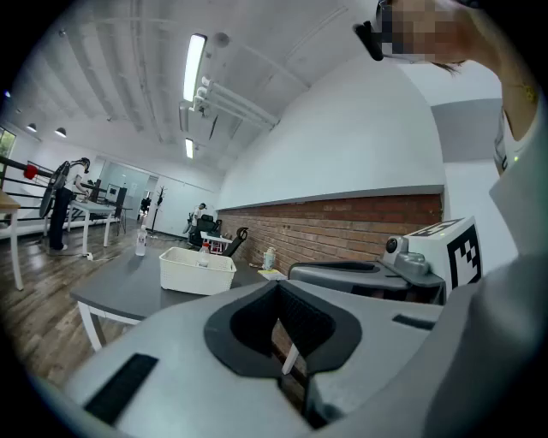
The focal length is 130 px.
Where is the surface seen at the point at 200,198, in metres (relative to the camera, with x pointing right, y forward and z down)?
(-2.960, 4.779, -0.778)

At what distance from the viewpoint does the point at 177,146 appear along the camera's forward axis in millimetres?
4099

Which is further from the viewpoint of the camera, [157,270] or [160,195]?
[160,195]

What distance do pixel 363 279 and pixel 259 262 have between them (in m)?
1.526

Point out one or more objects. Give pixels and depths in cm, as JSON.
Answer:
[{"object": "box", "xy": [197, 272], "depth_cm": 50.2}]

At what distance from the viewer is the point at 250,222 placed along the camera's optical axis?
2.009 m

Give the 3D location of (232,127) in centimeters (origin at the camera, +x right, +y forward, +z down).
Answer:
(-98.9, 262.5, -211.4)

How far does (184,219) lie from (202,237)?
3.220 metres

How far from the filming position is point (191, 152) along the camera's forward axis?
11.132ft

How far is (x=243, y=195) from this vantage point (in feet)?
7.241

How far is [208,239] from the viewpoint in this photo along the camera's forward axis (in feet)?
7.028

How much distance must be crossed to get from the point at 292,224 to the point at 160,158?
5.710 m

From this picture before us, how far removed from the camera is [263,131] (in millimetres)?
2405

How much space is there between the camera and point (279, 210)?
56.21 inches

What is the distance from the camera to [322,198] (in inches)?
35.83

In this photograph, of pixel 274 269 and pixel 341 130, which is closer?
pixel 341 130

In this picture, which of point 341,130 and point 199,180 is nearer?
point 341,130

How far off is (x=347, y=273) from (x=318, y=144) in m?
1.118
